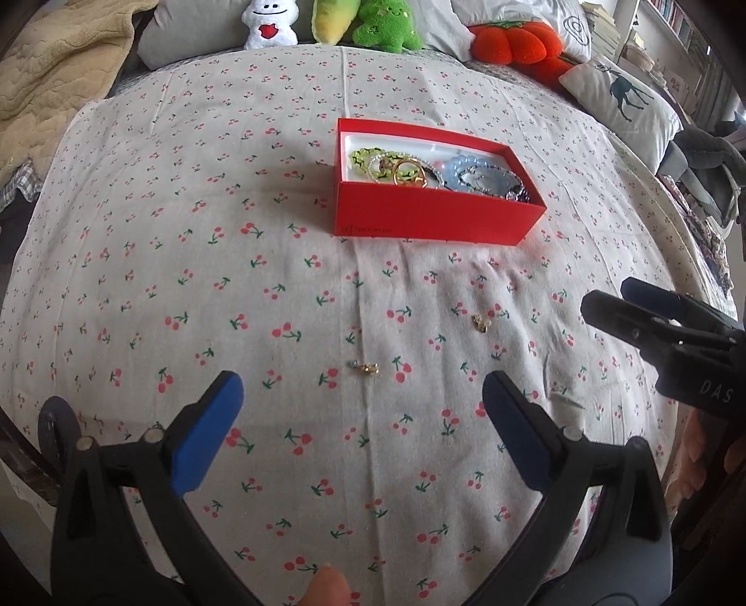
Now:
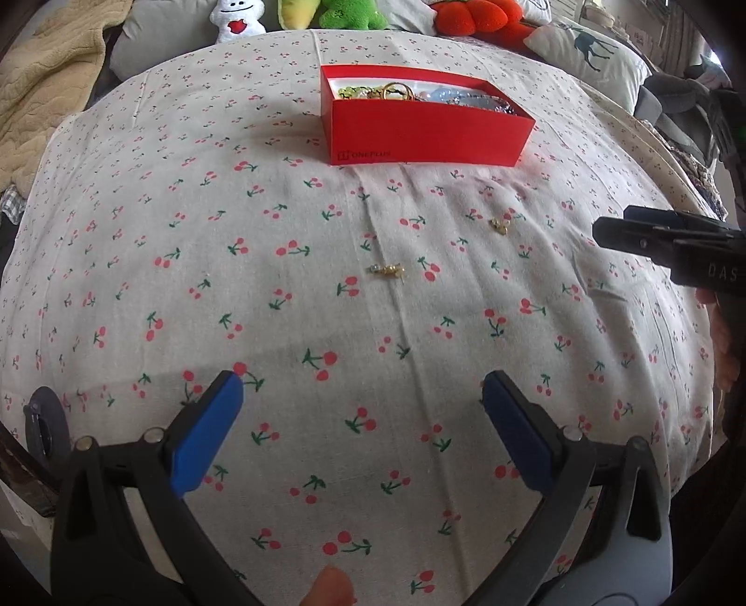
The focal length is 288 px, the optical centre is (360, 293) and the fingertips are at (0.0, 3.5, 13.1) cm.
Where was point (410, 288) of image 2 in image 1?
[380, 387]
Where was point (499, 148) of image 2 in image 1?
[504, 230]
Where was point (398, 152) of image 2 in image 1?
[400, 231]
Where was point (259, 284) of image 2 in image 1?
[255, 361]
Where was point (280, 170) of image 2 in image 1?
[284, 242]
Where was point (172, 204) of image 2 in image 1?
[181, 257]
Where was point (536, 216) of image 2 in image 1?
[522, 310]
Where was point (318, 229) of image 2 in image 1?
[311, 315]
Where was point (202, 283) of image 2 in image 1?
[206, 351]
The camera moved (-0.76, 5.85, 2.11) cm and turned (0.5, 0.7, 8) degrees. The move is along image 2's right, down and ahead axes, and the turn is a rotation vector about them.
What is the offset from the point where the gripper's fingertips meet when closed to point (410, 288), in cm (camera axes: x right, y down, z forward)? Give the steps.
In image 1: (380, 387)
Lens distortion: small
With the camera's turn undone = (380, 387) rotated by (-0.5, -0.7, -8) degrees = (390, 386)
Parallax in y = 386 - 288 = 98 px
Pixels from centre = 386 - 293 = 93 px
Depth = (focal length × move down - pixels from centre × move ahead) / parallax = (288 × 5.85 - 93 × 2.11) / 98 = (1684.8 - 196.23) / 98 = 1488.57 / 98 = 15.2 cm
Right of the camera = (x - centre x) × depth / focal length = (410 - 360) × 15.2 / 288 = 2.6 cm
Down from the camera = (y - centre y) × depth / focal length = (288 - 293) × 15.2 / 288 = -0.3 cm
From the fingertips = (right, down, depth) - fingertips = (2.6, -0.3, 15.2) - (0.0, 3.5, 13.1) = (2.6, -3.8, 2.1) cm
Between the fingers? no
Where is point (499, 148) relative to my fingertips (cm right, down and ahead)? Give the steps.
In image 1: (504, 230)
Lens distortion: too large to triangulate
Estimated depth ≈ 21.0 cm
Right of the camera ≈ 12.3 cm
Down from the camera ≈ -12.9 cm
From the fingertips = (right, down, depth) - fingertips = (12.3, -12.9, 21.0) - (0.0, 3.5, 13.1) = (12.3, -16.4, 7.9) cm
Between the fingers? no
